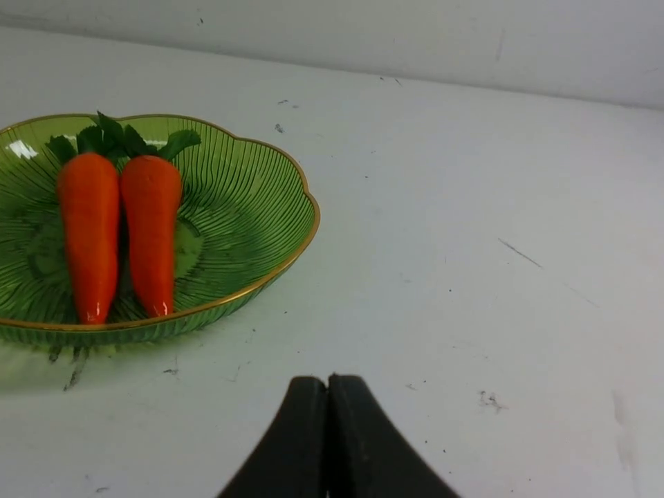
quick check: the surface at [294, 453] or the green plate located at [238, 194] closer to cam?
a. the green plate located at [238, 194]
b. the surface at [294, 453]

b.

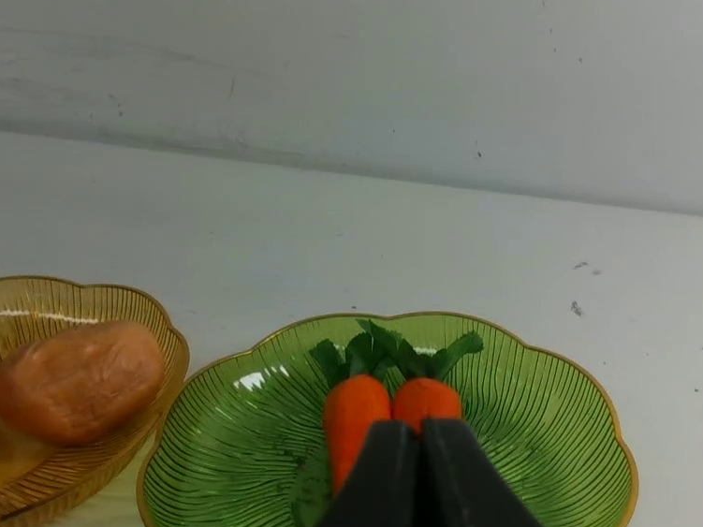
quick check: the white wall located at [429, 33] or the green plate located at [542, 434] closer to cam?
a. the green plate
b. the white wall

a.

